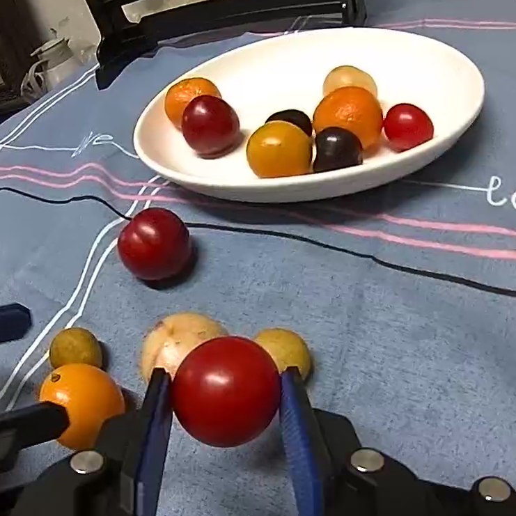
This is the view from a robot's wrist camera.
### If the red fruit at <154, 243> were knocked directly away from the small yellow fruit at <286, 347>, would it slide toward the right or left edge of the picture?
left

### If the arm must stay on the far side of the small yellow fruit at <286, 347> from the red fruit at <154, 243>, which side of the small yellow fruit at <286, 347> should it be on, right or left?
right

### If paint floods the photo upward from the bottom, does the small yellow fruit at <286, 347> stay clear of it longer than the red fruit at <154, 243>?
no

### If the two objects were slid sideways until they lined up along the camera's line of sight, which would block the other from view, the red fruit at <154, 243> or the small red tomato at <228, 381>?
the small red tomato

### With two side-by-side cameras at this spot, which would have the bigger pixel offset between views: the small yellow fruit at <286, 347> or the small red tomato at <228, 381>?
the small red tomato

